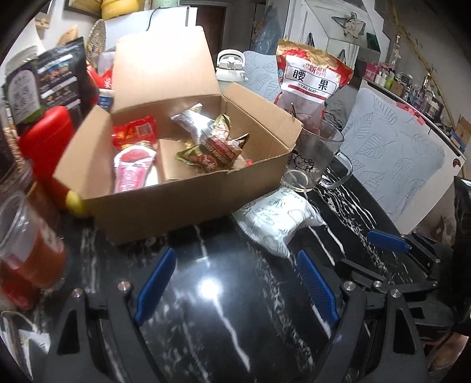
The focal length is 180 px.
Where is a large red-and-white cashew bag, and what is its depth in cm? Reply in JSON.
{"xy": [309, 82], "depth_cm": 29.6}
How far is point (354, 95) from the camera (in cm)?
145.6
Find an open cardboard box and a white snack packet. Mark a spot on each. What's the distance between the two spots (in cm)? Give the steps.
Open cardboard box: pixel (164, 203), depth ≈ 16.8 cm
White snack packet: pixel (274, 221), depth ≈ 19.1 cm
Difference across the image ≈ 11.3 cm
Depth difference = 19.1 - 16.8 = 2.3 cm
Total distance = √(difference across the image² + depth difference²) = √(11.3² + 2.3²) = 11.5 cm
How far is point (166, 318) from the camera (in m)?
0.14
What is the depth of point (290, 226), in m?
0.18
